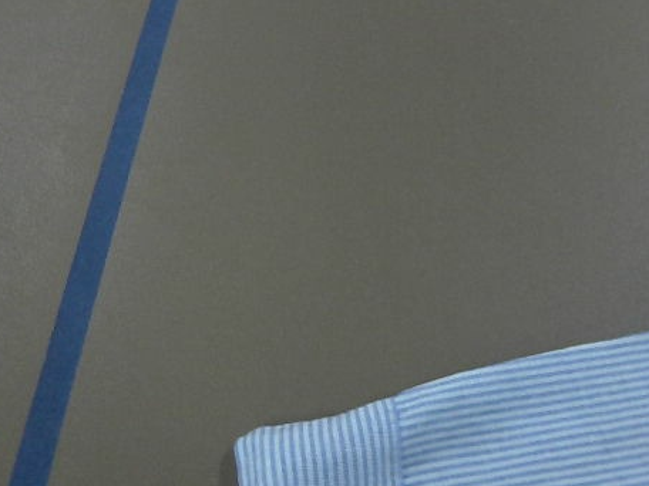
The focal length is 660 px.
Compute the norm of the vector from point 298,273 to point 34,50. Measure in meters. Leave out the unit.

0.131

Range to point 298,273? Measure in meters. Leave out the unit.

0.202

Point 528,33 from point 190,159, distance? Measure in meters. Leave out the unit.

0.131

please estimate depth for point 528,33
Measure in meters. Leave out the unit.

0.244

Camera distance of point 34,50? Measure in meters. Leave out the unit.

0.245

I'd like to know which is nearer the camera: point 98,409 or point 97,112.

point 98,409

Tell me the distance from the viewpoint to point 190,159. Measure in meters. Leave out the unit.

0.222

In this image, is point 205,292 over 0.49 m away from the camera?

nope

